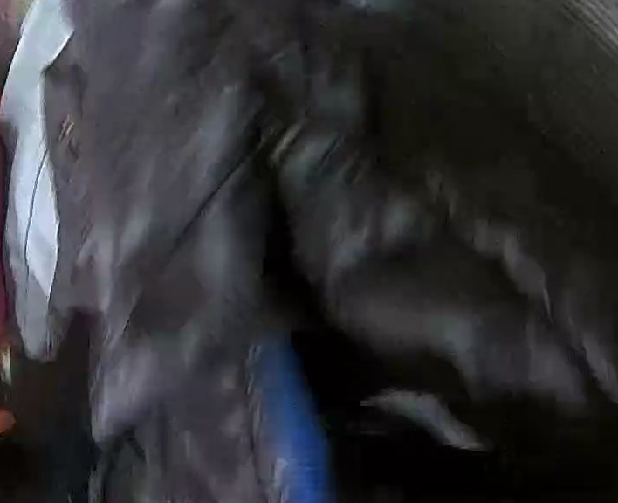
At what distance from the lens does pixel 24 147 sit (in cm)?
47.5

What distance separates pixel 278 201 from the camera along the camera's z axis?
92mm

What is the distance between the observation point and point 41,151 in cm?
45.3

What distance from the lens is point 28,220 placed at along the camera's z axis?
51.1cm

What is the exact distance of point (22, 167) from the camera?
48.5 centimetres
